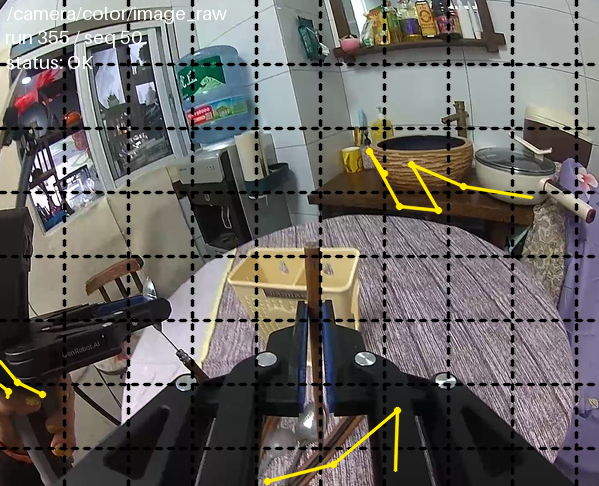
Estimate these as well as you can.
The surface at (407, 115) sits 99.5 cm from the camera.
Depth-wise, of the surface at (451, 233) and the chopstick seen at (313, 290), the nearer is the chopstick seen at (313, 290).
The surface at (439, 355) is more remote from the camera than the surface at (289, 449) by 6.3 cm.
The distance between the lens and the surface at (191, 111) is 82.5 cm.
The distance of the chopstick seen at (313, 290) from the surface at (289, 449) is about 24.5 cm.
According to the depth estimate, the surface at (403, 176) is 75.9 cm from the camera.
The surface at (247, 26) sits 76.0 cm from the camera.
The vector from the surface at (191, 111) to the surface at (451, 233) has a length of 94.2 cm.
